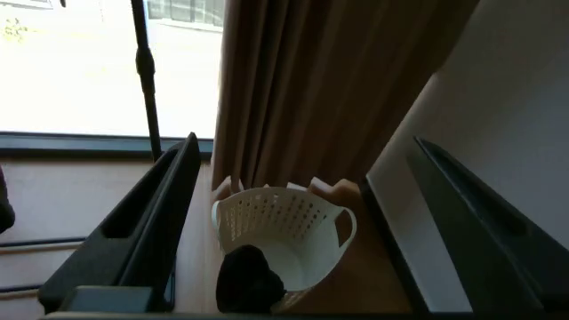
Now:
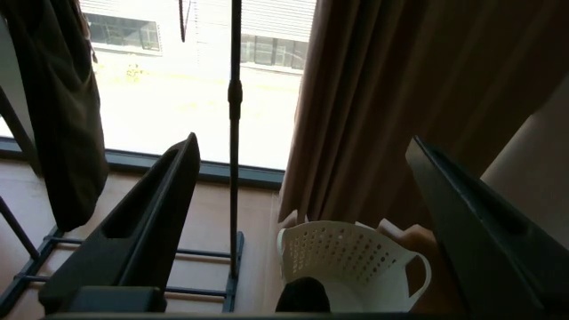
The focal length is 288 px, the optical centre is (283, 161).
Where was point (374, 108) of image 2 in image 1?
[299, 70]
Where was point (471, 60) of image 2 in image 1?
[386, 21]
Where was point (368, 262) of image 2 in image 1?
[302, 220]
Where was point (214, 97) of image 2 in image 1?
[123, 62]
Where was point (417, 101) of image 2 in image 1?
[339, 63]
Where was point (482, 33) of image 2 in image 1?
out of view
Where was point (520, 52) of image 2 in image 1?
[426, 15]
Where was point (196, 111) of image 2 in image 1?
[102, 79]
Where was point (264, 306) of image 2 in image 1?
[206, 277]
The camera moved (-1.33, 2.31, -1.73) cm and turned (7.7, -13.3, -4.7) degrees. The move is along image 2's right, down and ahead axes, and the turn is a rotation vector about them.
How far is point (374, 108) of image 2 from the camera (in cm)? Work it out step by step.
In image 1: (299, 70)
Lens distortion: small
With the camera's turn undone = (299, 70) rotated by (-7.7, 13.3, 4.7) degrees = (373, 113)
Shift in y = 113 - 108 = 5 px, too small to triangulate
Depth ≈ 106.0 cm
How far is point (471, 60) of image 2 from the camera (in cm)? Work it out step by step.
In image 1: (386, 21)
Lens distortion: small
With the camera's turn undone = (386, 21) rotated by (-7.7, 13.3, 4.7) degrees = (472, 65)
Shift in y = 65 - 60 = 5 px, too small to triangulate
Depth ≈ 100.6 cm
